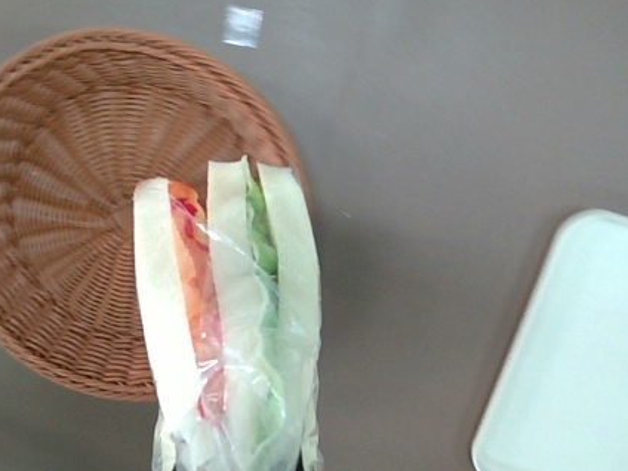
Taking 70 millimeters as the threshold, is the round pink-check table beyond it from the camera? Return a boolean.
No round pink-check table in view, so I can't say.
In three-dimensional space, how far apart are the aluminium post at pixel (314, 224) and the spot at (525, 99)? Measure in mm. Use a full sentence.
This photo doesn't show any aluminium post.
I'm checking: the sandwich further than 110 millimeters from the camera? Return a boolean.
true
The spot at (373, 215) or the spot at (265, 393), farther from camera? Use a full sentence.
Between the spot at (373, 215) and the spot at (265, 393), the greater distance from the camera belongs to the spot at (373, 215).
